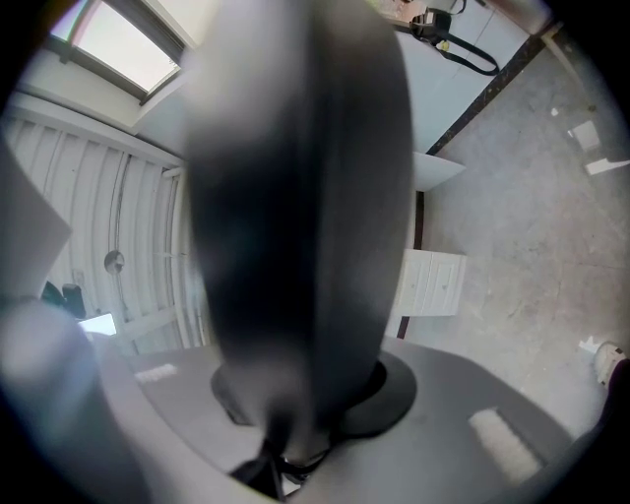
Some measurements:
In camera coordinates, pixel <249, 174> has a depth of 4 cm.
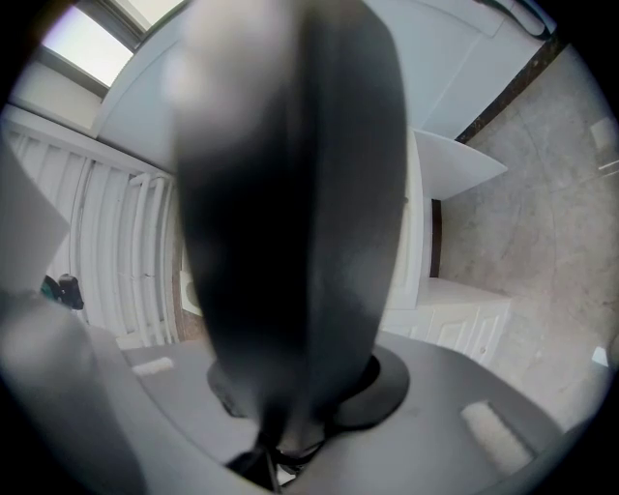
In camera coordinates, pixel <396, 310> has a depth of 38 cm.
